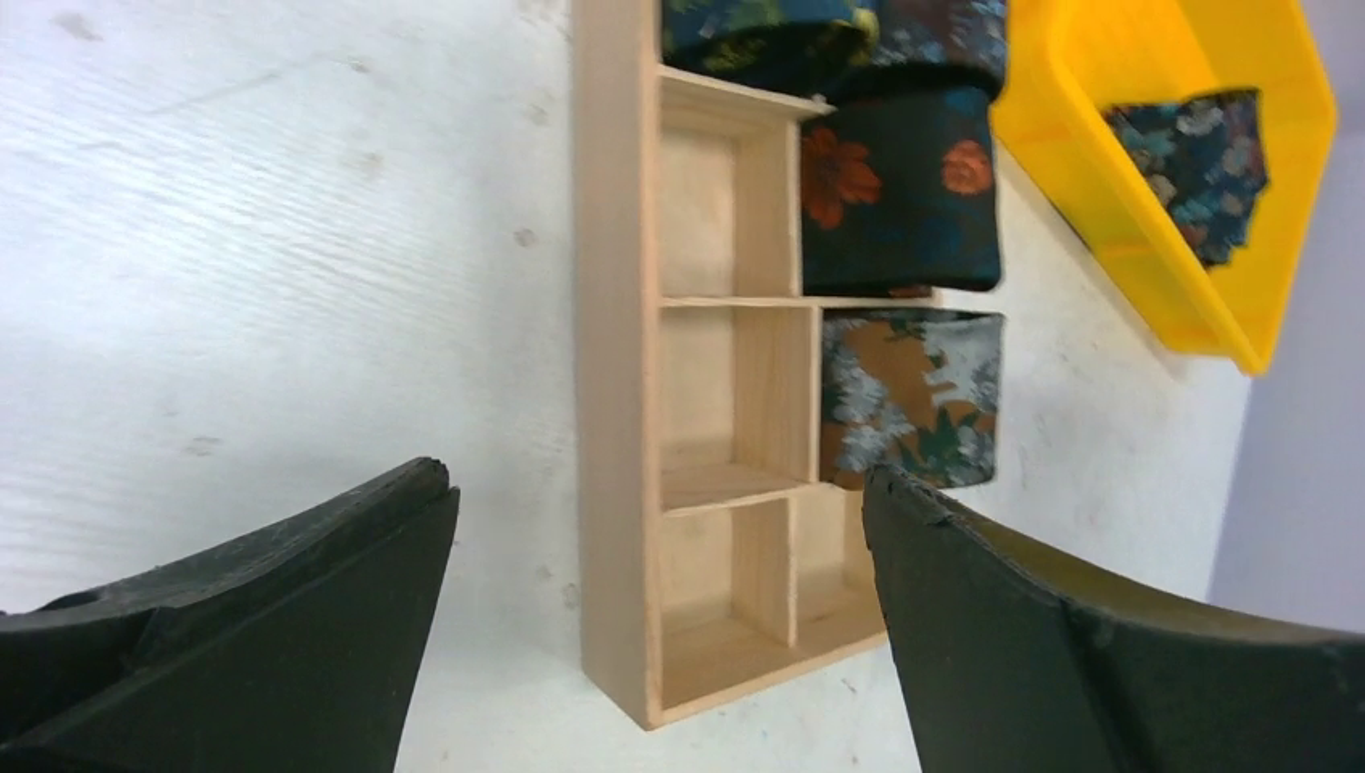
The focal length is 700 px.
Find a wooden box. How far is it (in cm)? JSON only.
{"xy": [726, 562], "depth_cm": 32.6}
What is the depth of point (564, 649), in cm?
28.8
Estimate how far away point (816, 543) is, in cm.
36.1
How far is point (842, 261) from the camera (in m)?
0.275
